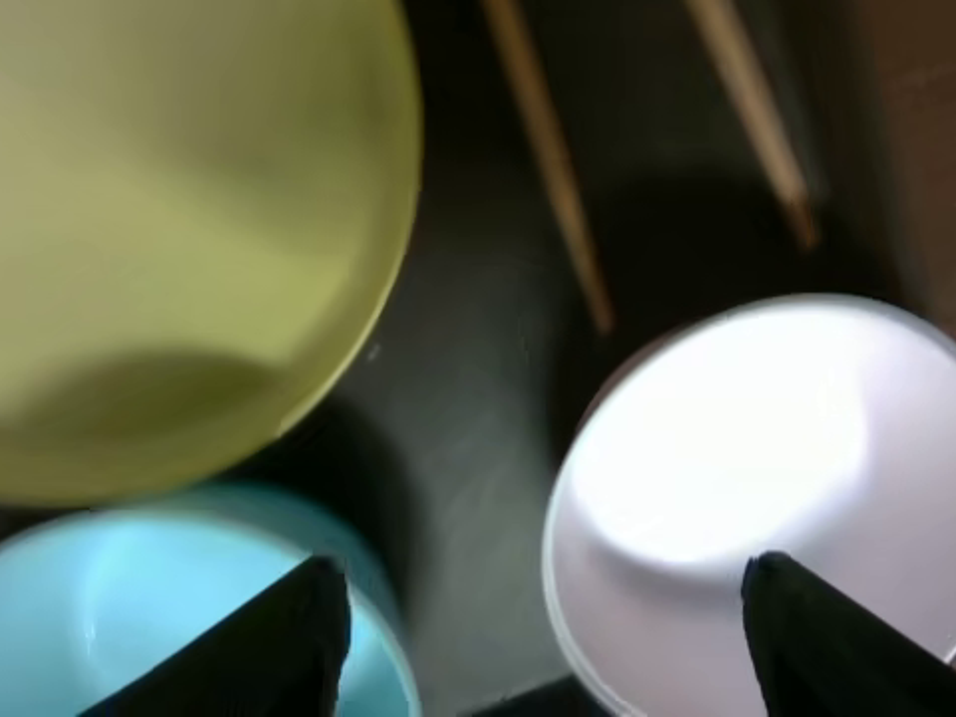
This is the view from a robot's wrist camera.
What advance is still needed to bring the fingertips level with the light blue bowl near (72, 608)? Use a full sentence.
Depth-wise, along the approach, the light blue bowl near (72, 608) lies in front of the fingers by 61 millimetres.

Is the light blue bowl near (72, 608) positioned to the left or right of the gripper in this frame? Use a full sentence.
To center on the light blue bowl near (72, 608), the arm must translate left.

